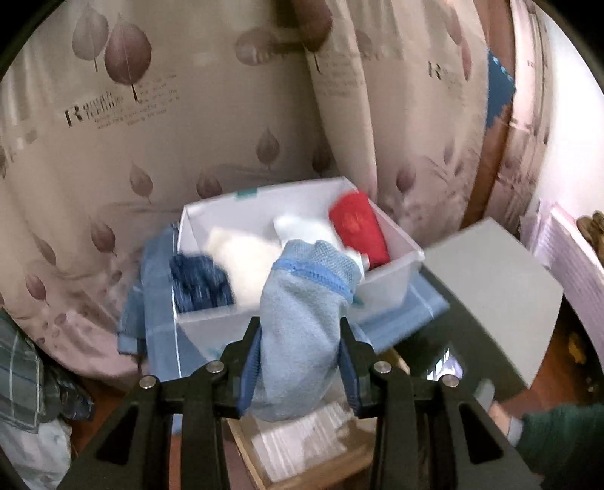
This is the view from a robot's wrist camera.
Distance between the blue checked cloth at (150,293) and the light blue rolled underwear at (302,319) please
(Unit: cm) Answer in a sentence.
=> In the real scene, the blue checked cloth at (150,293) and the light blue rolled underwear at (302,319) are separated by 36.5 cm, point to point.
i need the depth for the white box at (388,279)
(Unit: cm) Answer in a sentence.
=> The range from the camera to the white box at (388,279) is 25.3 cm.
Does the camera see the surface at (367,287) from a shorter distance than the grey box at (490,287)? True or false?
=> True.
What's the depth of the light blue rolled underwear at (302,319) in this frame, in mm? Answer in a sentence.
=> In this image, the depth of the light blue rolled underwear at (302,319) is roughly 92 mm.
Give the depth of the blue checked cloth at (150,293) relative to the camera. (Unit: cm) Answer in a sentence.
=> From the viewpoint of this photo, the blue checked cloth at (150,293) is 34.5 cm away.
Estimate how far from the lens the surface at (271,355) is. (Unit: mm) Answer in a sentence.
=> In this image, the depth of the surface at (271,355) is roughly 92 mm.
